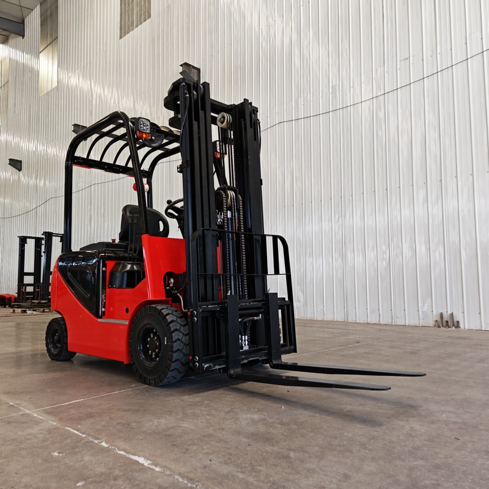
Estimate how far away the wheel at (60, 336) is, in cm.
409.7
